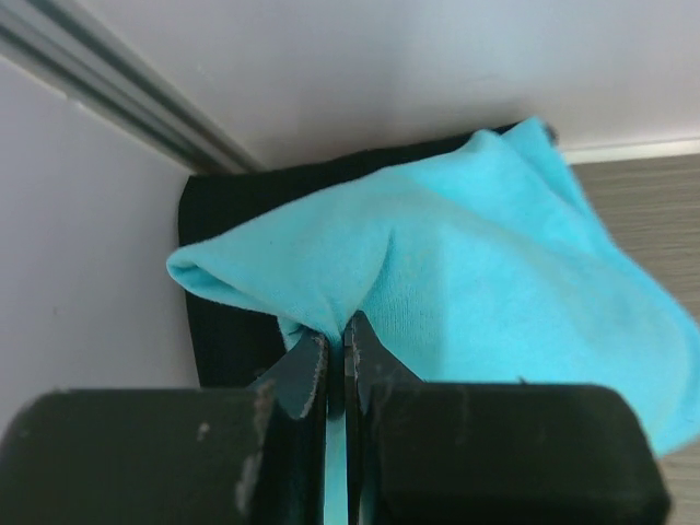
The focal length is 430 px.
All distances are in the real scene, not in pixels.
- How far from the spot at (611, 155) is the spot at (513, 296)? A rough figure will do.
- 239 mm
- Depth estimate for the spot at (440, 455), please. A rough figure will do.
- 31 mm
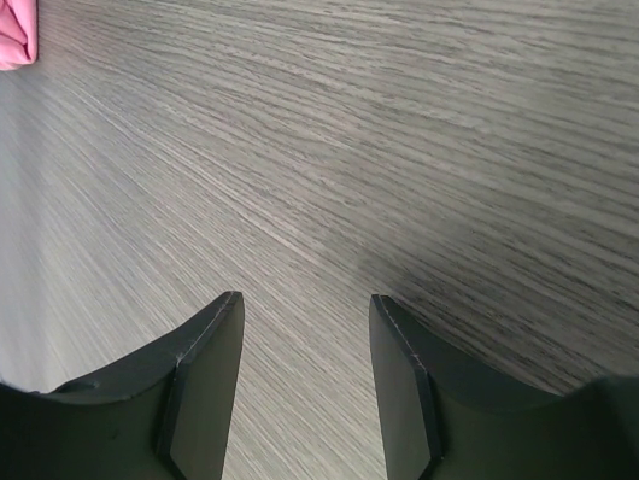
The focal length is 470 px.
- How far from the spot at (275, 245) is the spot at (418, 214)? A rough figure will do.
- 69 mm
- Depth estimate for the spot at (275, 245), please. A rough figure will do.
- 189 mm
